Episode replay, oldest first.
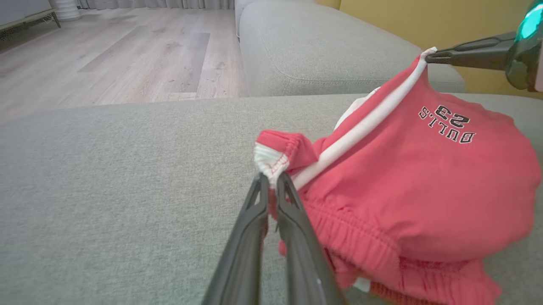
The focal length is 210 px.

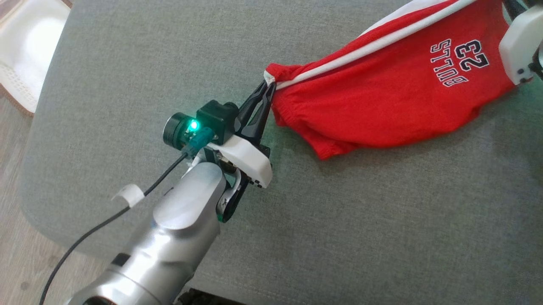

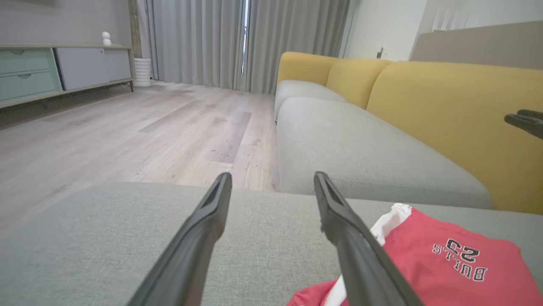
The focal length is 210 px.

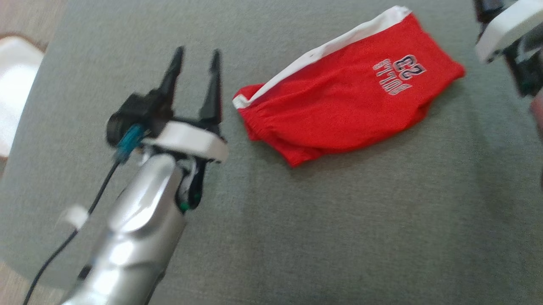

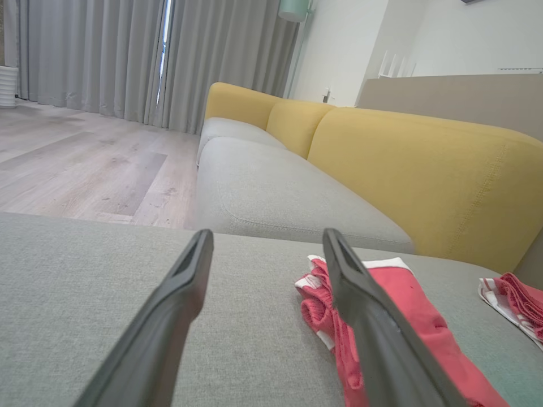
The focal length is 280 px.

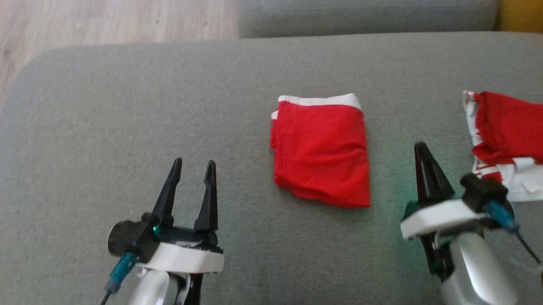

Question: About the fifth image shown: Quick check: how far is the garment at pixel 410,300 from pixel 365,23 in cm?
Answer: About 220.0 centimeters

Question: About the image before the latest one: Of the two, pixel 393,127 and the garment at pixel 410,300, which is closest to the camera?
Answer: The garment at pixel 410,300

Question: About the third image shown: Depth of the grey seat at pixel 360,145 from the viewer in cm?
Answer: About 66.0 centimeters

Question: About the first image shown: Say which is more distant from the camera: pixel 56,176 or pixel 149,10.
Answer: Pixel 149,10

